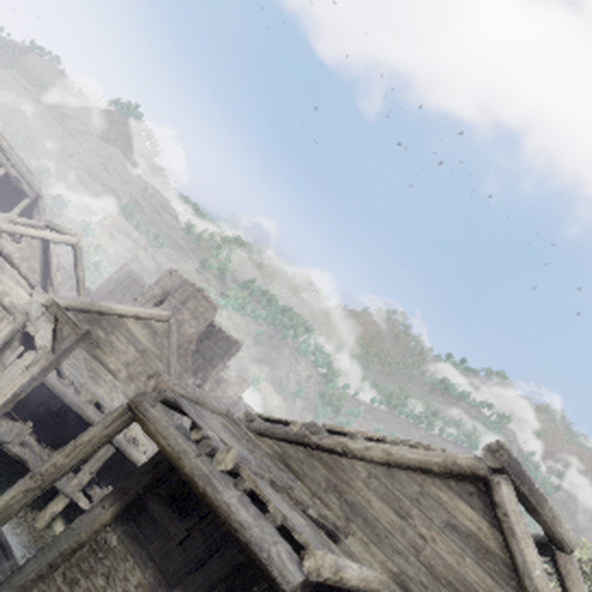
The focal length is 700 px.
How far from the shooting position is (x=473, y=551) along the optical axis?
1165 cm

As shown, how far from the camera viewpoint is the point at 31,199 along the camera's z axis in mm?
37520

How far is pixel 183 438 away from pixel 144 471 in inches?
103

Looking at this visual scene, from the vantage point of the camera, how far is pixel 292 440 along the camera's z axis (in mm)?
13634

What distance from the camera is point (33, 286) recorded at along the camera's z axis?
27850 mm

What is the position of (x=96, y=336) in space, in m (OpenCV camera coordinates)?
(-6.83, 1.37, 22.73)

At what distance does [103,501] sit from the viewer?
13596mm

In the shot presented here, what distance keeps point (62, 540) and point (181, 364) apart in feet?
94.2

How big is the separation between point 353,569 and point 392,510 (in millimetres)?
2042

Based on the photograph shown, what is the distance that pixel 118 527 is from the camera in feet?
44.2

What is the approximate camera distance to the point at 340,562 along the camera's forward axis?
1019 cm

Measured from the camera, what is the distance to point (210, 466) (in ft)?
37.1

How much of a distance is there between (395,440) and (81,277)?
22.3m

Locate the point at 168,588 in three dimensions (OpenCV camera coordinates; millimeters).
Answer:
(-2378, 5320, 12425)

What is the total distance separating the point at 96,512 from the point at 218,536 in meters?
2.61

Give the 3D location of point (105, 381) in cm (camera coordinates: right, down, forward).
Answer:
(-662, 296, 2306)

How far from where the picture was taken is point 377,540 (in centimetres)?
1225

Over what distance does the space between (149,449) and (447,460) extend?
13.3 metres
